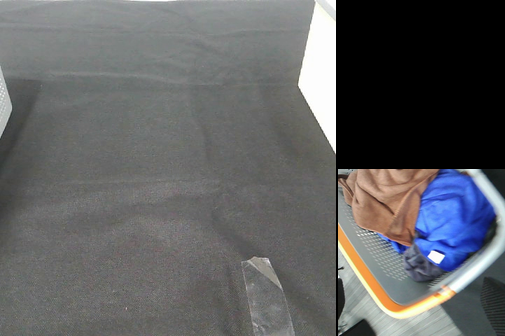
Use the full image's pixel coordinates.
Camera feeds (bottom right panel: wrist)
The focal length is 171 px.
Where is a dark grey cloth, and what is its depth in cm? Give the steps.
Position in the image: (417, 266)
Edges: (404, 253), (433, 279)
Size in the image = √((433 - 404)² + (279 - 253)²) = 39 px
True size ≈ 9.5 cm
Distance from the camera = focal length × true size / size in the image = 171 × 9.5 / 39 = 41.7 cm
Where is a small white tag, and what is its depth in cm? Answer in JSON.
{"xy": [436, 257], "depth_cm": 36.0}
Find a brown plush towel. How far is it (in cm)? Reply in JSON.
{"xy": [386, 203], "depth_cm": 39.1}
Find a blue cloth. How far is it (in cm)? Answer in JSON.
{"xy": [455, 221], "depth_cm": 31.6}
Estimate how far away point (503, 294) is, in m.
0.096
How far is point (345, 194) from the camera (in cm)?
40.2
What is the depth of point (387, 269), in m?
0.373
